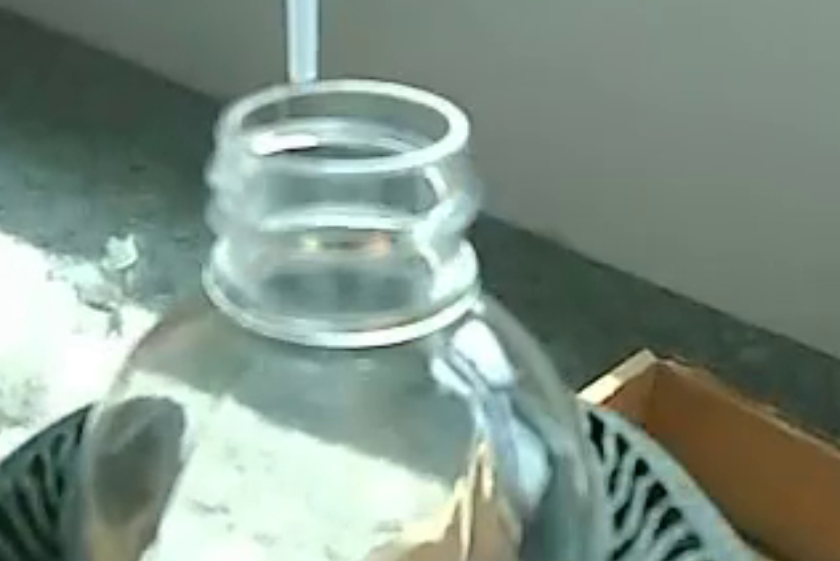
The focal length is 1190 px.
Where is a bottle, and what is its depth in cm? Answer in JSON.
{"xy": [344, 511], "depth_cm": 9.9}
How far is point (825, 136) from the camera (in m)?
0.45
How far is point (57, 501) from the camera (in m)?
0.10
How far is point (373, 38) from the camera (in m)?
0.53
